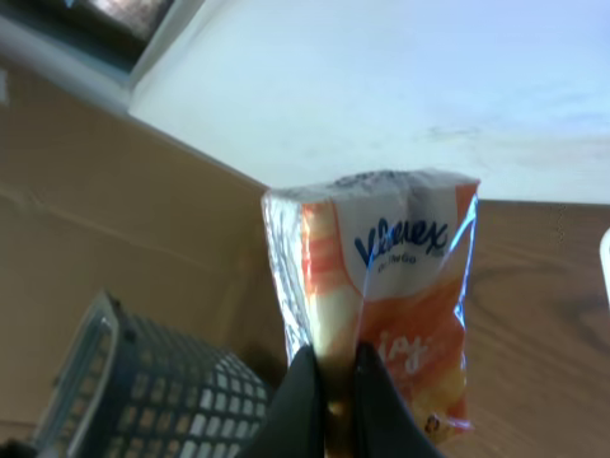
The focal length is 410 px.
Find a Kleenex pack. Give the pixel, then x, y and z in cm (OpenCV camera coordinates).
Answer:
(378, 300), at (1.6, 1.6, 9.0)

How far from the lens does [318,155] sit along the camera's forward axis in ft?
1.962

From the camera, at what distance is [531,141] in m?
0.317

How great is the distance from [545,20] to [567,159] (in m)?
0.152

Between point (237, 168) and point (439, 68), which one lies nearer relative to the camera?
point (439, 68)

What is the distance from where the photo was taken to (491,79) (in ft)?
0.880

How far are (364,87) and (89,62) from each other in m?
0.623

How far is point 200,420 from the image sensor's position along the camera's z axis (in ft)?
1.777

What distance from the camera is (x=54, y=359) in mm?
828

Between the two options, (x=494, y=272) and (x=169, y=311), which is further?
(x=169, y=311)

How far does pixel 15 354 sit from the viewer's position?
80.2cm

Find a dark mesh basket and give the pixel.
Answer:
(142, 382)

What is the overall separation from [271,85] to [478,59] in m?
0.236

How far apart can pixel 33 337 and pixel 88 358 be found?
5.84 inches

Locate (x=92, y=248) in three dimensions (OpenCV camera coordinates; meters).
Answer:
(-0.420, 0.039, 0.841)

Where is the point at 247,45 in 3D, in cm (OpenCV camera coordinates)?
(-5.1, -16.5, 37.2)

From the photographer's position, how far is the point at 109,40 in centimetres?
74.9

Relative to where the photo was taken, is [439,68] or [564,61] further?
[439,68]

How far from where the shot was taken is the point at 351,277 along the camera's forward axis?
0.278 ft
